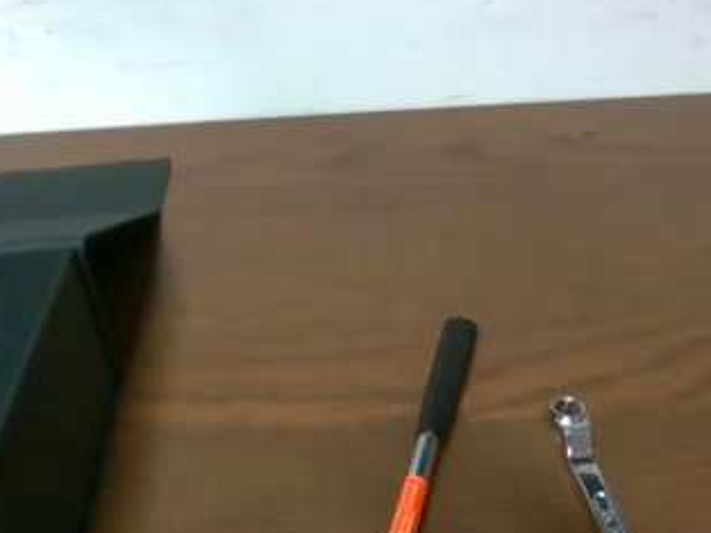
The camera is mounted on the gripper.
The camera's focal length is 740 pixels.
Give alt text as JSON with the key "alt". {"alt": "A black-and-orange tool and a silver wrench on a brown wood-grain surface, beside a dark box-like object"}
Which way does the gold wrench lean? The wrench is silver, not gold, and its ring end leans to the left.
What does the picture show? A brown wood-grain surface holds a dark box-like object on the left, a tool with a black grip and an orange section, and a shiny metal wrench.
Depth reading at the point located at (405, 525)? ~27.0 cm.
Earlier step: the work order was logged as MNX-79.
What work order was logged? Work order MNX-79
